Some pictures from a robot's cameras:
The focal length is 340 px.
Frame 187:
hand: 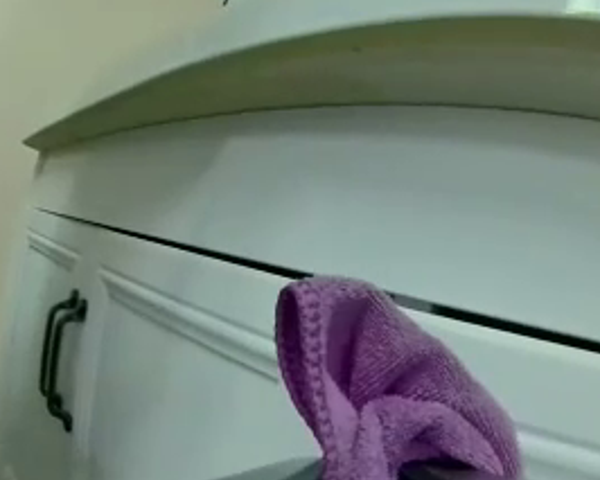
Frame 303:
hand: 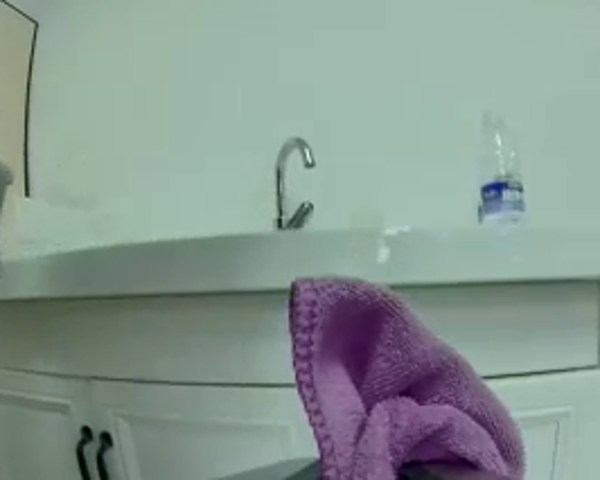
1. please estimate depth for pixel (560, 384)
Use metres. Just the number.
0.254
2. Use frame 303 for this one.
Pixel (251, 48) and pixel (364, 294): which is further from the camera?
pixel (251, 48)
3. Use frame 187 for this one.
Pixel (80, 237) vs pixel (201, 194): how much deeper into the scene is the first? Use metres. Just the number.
0.113
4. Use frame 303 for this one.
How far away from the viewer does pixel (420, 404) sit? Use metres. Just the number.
0.090
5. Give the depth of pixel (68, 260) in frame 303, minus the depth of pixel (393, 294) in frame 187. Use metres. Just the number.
0.208
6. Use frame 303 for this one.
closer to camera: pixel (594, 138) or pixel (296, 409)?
pixel (296, 409)
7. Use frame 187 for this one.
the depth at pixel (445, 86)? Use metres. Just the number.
0.137
